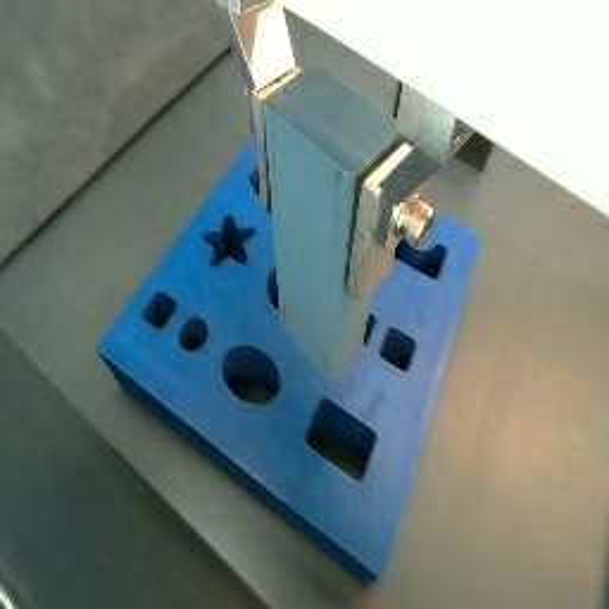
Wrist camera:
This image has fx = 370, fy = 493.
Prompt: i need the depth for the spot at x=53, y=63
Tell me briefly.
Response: That's 15.6 inches.

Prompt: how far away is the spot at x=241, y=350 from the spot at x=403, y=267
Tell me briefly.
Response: My estimate is 5.6 inches.

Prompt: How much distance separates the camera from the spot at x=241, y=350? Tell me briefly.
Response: Depth: 11.1 inches.

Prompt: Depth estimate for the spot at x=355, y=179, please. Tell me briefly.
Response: Depth: 4.4 inches.

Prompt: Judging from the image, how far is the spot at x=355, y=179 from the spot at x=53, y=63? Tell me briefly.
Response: Close to 17.0 inches.

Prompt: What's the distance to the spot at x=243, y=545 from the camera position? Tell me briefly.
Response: The camera is 10.4 inches from the spot at x=243, y=545.

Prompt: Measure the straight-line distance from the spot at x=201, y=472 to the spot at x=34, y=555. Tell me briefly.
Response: Roughly 4.4 inches.

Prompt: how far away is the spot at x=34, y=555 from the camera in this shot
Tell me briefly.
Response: 9.7 inches or so.

